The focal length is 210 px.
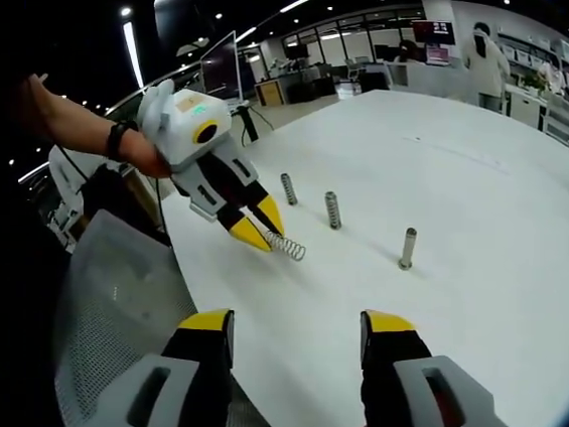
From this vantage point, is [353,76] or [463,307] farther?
[353,76]

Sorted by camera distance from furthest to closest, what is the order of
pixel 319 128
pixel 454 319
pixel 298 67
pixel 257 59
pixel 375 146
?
pixel 257 59 → pixel 298 67 → pixel 319 128 → pixel 375 146 → pixel 454 319

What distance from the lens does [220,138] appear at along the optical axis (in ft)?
0.683

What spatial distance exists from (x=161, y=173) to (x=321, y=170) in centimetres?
30.9

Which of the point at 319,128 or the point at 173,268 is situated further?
the point at 319,128

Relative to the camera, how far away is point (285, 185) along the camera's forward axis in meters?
0.343

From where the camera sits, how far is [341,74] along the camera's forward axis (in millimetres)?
4656

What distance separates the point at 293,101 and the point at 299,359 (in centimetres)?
520.6

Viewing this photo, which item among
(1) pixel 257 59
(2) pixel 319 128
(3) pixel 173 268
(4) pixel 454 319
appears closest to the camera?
(4) pixel 454 319

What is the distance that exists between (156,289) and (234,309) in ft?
0.452

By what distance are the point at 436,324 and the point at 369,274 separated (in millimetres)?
100

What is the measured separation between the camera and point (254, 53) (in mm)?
4860

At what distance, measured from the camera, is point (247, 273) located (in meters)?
0.282

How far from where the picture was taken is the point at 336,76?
4691mm

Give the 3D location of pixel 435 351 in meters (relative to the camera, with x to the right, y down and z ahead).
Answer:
(0.142, 0.130, 0.131)

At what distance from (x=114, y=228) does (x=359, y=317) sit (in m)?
0.391

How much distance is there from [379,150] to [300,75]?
199.97 inches

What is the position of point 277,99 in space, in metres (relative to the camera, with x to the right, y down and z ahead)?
(-0.191, -2.795, 4.691)

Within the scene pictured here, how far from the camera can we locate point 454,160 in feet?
1.089

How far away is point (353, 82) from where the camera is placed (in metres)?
4.447

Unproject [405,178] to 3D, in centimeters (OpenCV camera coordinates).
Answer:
(21.5, -6.4, 33.5)

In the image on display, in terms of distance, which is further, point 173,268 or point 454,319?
point 173,268

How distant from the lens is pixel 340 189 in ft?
1.190
